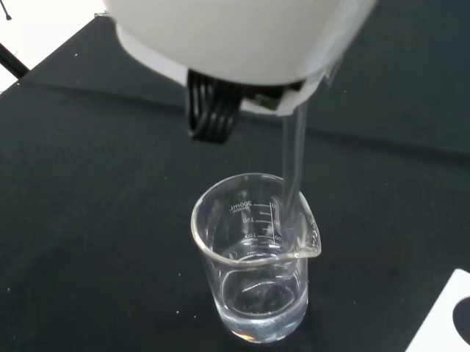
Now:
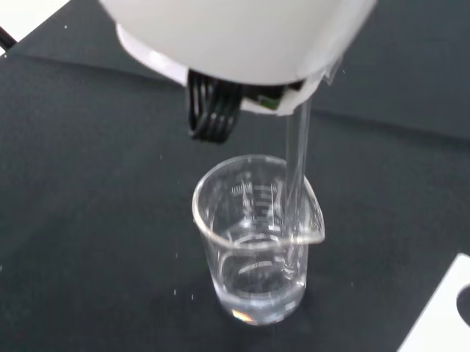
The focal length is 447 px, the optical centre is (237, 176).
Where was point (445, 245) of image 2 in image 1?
[448, 261]
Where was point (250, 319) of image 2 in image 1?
[251, 338]
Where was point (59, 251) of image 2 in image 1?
[65, 272]
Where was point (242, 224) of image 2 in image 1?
[243, 242]
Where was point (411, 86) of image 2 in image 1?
[412, 104]
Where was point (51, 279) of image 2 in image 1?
[58, 299]
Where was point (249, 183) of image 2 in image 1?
[248, 202]
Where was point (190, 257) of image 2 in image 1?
[193, 276]
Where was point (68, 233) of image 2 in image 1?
[75, 254]
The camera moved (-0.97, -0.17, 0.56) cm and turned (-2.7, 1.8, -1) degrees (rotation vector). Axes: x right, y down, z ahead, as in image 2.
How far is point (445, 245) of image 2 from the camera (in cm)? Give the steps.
Same point in image 1: (448, 261)
Lens distortion: small
Without the rotation = (448, 261) rotated by (2.7, -1.8, 1) degrees = (428, 242)
Parallax in x = 428 − 445 = -17 px
Pixels from centre = 428 − 237 = 191 px
Depth = (focal length × move right − pixels from centre × move ahead) / parallax = (447 × (-0.97) − 191 × 0.56) / (-17) = (-433.59 − 106.96) / (-17) = -540.55 / (-17) = 31.8 cm
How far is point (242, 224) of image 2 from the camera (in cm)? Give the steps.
Same point in image 1: (243, 242)
Lens distortion: small
Without the rotation = (243, 242) rotated by (2.7, -1.8, 1) degrees = (228, 221)
Parallax in x = 228 − 242 = -14 px
Pixels from centre = 228 − 237 = -9 px
Depth = (focal length × move right − pixels from centre × move ahead) / parallax = (447 × (-0.97) − (-9) × 0.56) / (-14) = (-433.59 − (-5.04)) / (-14) = -428.55 / (-14) = 30.6 cm
